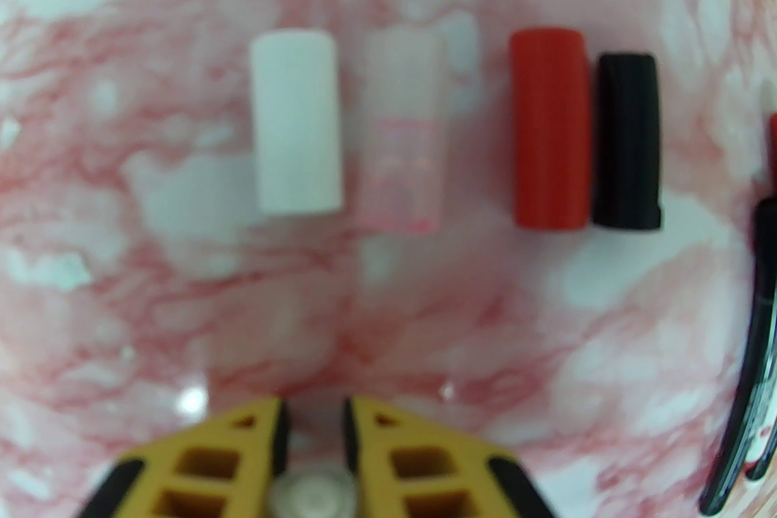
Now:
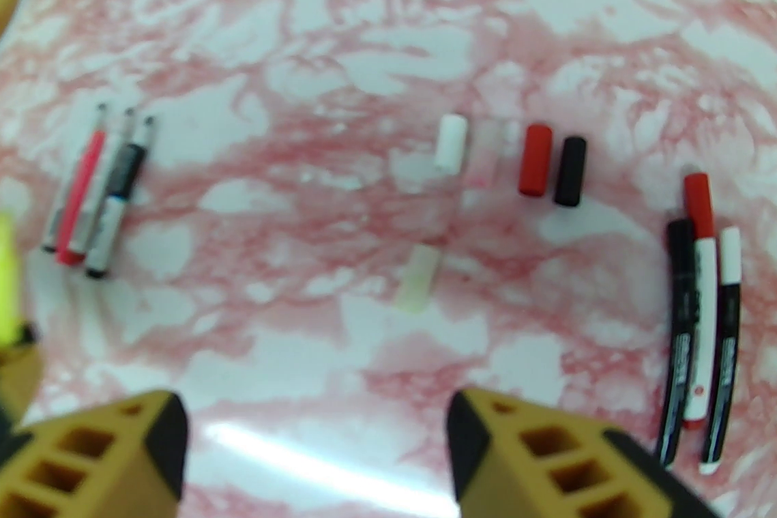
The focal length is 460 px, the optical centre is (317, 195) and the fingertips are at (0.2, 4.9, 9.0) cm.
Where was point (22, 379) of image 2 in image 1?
out of view
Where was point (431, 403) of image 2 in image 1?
out of view
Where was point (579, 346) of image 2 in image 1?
[625, 451]
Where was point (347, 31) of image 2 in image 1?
out of view
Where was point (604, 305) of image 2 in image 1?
[667, 380]
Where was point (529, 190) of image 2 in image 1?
[550, 222]
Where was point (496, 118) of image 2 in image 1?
[412, 12]
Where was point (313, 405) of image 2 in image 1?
out of view
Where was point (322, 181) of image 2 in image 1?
[14, 275]
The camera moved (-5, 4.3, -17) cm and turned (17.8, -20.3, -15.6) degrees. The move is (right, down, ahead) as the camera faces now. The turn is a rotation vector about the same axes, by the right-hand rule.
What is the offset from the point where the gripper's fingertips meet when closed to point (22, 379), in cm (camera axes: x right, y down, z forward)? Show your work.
Match in image 1: out of view, so can't triangulate
Estimated depth ~ 16.6 cm
Right of the camera ~ -14.0 cm
Down from the camera ~ 8.7 cm
Offset = (right, down, depth) - fingertips = (-14.0, 8.7, 16.6) - (0.2, 4.9, 9.0) = (-14.2, 3.8, 7.6) cm
Between the fingers? no
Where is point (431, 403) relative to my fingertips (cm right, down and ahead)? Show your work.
Match in image 1: out of view, so can't triangulate
Estimated depth ~ 21.9 cm
Right of the camera ~ 6.1 cm
Down from the camera ~ 11.0 cm
Offset = (right, down, depth) - fingertips = (6.1, 11.0, 21.9) - (0.2, 4.9, 9.0) = (5.9, 6.1, 12.9) cm
Between the fingers? no
